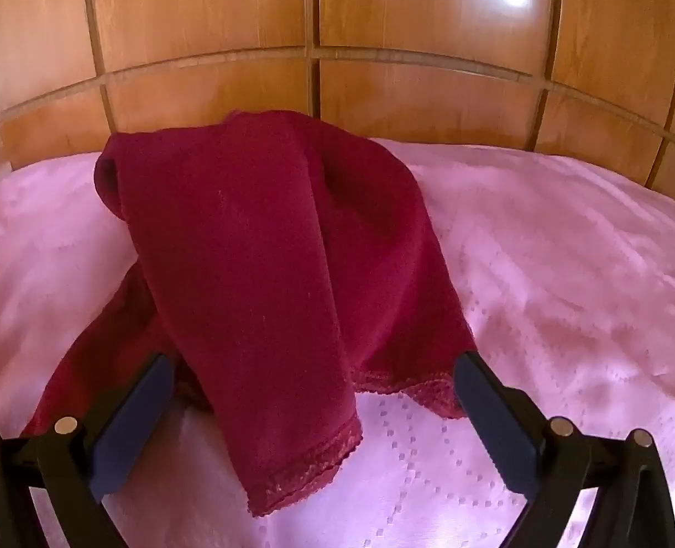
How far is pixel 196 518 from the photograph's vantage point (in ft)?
0.45

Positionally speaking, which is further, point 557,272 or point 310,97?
point 310,97

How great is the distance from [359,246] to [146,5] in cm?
53.0

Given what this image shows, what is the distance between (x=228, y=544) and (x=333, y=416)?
0.317ft

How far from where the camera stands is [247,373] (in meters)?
0.15

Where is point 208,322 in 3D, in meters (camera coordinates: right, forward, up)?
(-0.068, 0.171, -0.026)

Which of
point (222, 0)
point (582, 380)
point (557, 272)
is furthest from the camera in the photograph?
point (222, 0)

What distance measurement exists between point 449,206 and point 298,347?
263mm

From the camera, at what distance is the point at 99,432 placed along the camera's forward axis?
0.06 meters

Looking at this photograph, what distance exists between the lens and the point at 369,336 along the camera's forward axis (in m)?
0.20

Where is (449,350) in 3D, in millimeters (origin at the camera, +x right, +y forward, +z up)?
(69, 197, -47)

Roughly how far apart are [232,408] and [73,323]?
19.6cm

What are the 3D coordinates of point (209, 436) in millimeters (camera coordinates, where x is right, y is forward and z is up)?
(-74, 177, -98)

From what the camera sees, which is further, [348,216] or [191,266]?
[348,216]

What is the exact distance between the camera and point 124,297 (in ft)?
0.77

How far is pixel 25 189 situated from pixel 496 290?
0.72 metres

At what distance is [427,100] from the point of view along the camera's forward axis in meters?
0.48

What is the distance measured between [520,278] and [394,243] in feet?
0.45

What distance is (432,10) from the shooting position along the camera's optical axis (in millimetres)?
376

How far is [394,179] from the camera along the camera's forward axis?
0.989ft

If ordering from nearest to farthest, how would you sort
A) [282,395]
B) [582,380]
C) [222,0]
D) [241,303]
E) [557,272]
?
[282,395] < [241,303] < [582,380] < [557,272] < [222,0]

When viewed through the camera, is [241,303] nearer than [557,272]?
Yes

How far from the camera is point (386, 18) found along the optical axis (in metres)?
0.39
